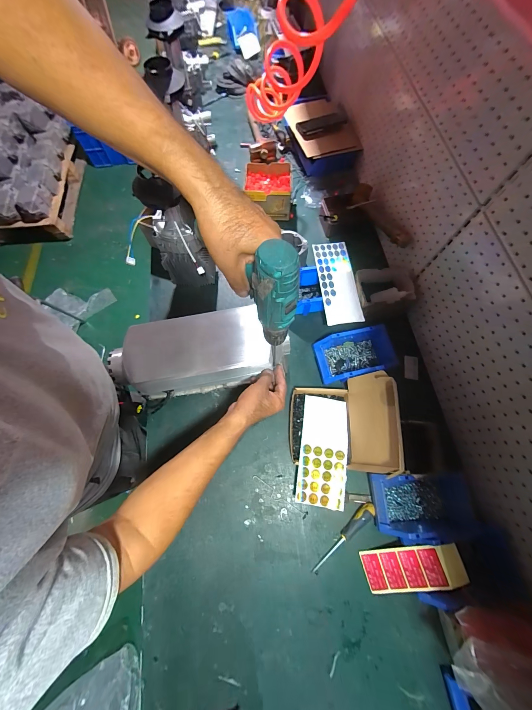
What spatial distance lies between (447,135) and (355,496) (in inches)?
31.72

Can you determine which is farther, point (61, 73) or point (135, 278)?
point (135, 278)

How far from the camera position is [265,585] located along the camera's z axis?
21.34 inches

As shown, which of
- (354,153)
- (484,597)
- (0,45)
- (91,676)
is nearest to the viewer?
(0,45)

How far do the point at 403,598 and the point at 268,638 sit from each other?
0.287 metres

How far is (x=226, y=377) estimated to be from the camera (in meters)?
0.544

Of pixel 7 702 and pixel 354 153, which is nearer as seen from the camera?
pixel 7 702

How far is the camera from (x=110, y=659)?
986 millimetres

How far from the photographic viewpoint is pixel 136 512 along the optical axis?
1.127 feet

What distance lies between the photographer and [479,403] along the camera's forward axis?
0.543 metres

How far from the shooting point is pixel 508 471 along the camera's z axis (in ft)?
1.630

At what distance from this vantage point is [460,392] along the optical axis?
0.590m

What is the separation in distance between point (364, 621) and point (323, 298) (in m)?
0.720

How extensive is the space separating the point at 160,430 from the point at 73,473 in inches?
16.33

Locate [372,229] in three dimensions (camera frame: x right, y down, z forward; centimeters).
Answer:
(33.3, -39.4, 80.2)

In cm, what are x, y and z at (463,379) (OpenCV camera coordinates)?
(44.3, 5.5, 57.3)

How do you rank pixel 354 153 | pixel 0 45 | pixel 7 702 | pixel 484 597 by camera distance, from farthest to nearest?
1. pixel 354 153
2. pixel 484 597
3. pixel 0 45
4. pixel 7 702

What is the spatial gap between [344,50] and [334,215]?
80.7 centimetres

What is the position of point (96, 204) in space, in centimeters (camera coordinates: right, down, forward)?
(-123.8, -109.9, 186.6)

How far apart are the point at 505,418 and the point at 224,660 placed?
2.367ft

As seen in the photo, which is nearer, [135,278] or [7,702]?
[7,702]

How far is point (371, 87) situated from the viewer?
808 mm

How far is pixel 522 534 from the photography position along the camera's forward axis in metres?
0.489
